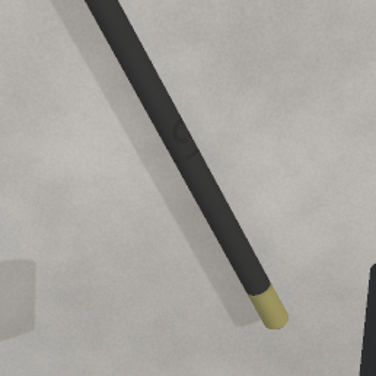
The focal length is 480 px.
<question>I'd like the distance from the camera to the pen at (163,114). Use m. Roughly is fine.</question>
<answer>Looking through the camera, the pen at (163,114) is about 0.13 m away.</answer>
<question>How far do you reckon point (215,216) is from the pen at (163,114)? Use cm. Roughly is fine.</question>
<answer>The distance of point (215,216) from the pen at (163,114) is about 3 cm.</answer>
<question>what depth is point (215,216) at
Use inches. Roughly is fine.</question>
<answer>The camera is separated from point (215,216) by 6 in.</answer>
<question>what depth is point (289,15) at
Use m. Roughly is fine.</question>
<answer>From where the picture was taken, point (289,15) is about 0.13 m away.</answer>
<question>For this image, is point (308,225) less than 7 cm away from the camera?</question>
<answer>No.</answer>
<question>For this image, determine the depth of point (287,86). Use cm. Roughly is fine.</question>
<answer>In this image, the depth of point (287,86) is roughly 14 cm.</answer>
